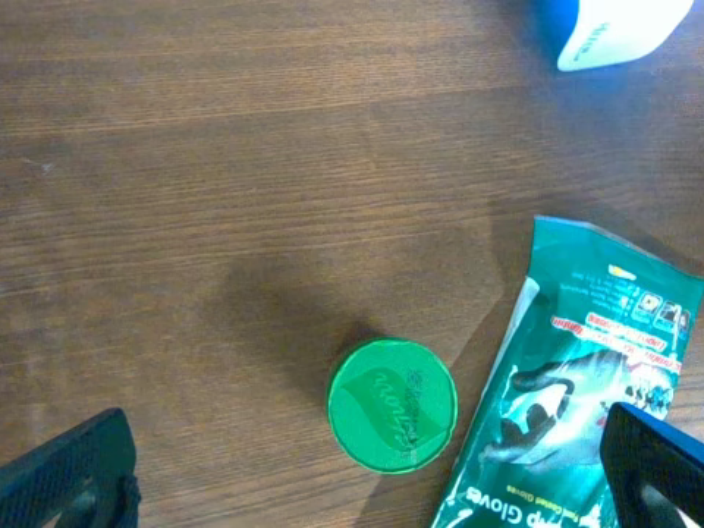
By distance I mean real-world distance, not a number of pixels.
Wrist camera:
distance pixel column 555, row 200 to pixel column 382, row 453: 227 mm
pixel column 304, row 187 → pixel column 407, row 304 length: 110 mm
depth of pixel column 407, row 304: 330 mm
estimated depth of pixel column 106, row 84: 344 mm
